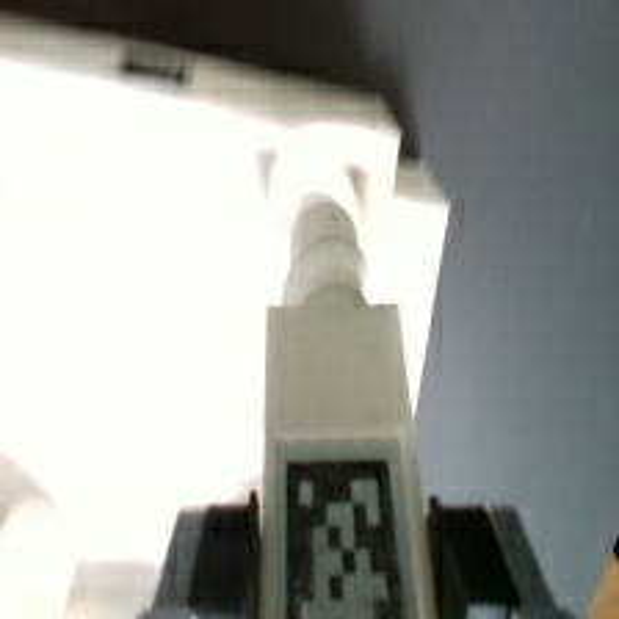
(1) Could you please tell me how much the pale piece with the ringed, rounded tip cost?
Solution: I'm sorry, but the photo can't show what it cost.
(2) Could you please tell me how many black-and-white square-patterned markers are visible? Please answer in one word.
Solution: One
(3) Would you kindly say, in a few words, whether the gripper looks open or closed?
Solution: It can't be clearly determined.
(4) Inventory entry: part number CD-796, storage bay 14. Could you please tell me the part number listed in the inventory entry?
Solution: The part number listed is CD-796.
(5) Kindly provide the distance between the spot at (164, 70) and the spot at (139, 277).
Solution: 0.053m
